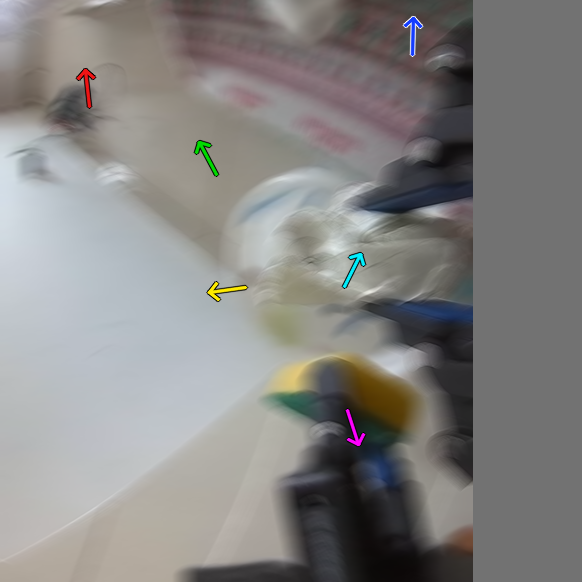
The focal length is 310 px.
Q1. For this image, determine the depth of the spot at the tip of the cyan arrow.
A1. The camera is 10.3 cm from the spot at the tip of the cyan arrow.

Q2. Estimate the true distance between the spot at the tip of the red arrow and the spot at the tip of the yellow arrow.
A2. Roughly 112.6 cm.

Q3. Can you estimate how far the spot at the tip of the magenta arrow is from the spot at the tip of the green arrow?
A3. Around 69.3 cm, point to point.

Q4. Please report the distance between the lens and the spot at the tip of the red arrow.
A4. The depth is 95.7 cm.

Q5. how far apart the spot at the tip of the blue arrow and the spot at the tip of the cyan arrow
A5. Somewhere around 12.0 cm.

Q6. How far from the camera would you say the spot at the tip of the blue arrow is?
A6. 8.6 cm, roughly.

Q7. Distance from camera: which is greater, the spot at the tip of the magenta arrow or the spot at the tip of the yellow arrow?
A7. The spot at the tip of the yellow arrow is the farther one.

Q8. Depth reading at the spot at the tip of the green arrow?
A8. Looks like 65.9 cm.

